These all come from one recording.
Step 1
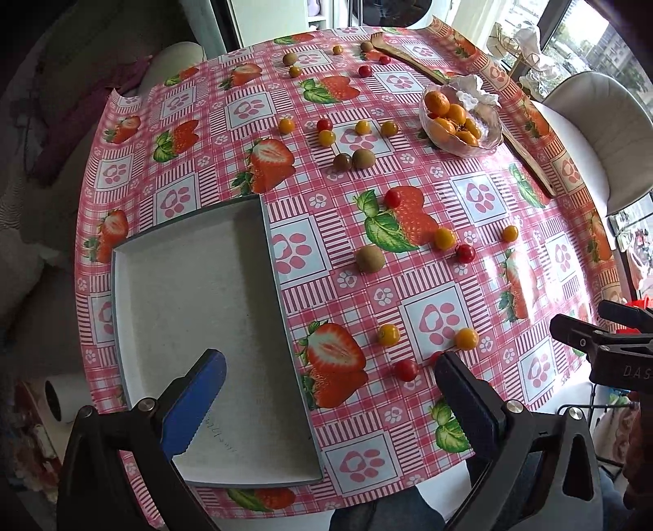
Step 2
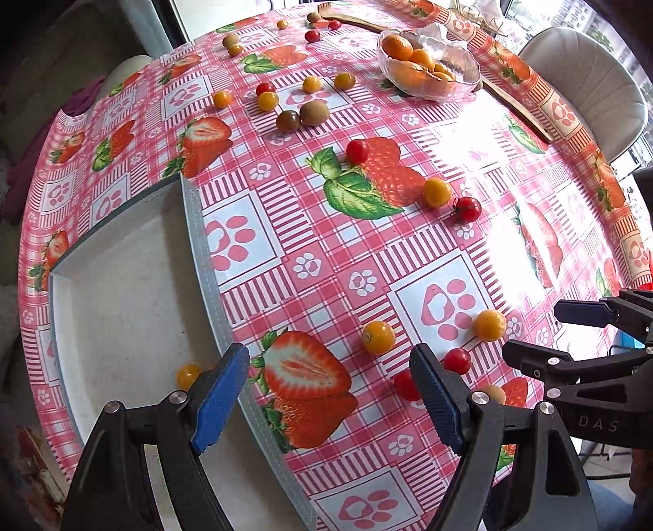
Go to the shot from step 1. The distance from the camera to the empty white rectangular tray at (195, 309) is 247 mm.
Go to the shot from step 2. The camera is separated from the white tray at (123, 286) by 172 mm.
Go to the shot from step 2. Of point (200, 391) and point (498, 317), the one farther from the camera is point (498, 317).
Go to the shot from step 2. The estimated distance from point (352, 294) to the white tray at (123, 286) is 203 mm.
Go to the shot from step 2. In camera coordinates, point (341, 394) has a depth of 161 mm.
